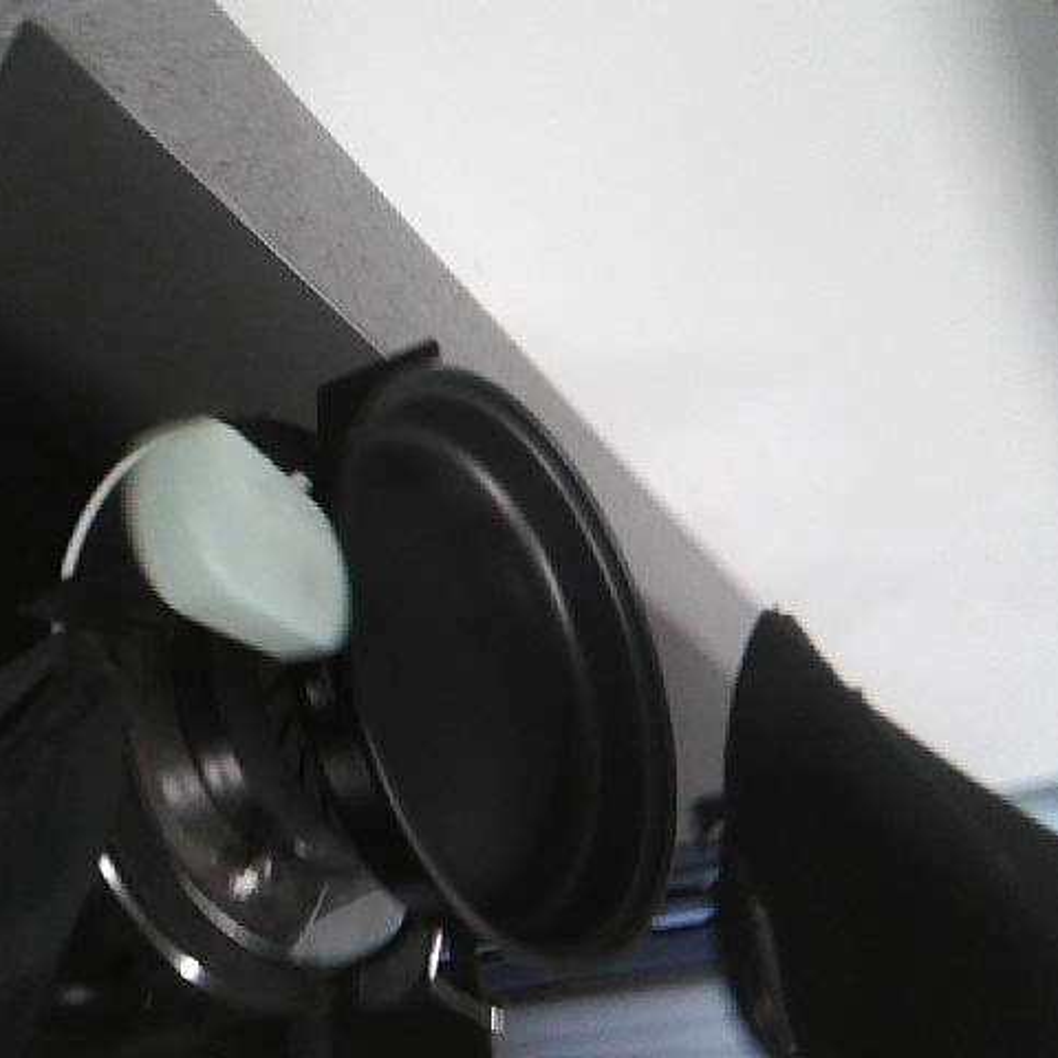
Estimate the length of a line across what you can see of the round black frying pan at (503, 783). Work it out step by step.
Real size ≈ 15.3 cm
Edges: (436, 369), (531, 958)
Apparent size = √((531 − 436)² + (958 − 369)²) = 597 px
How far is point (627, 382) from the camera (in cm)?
62.6
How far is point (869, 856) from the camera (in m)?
0.086
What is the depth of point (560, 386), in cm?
63.2
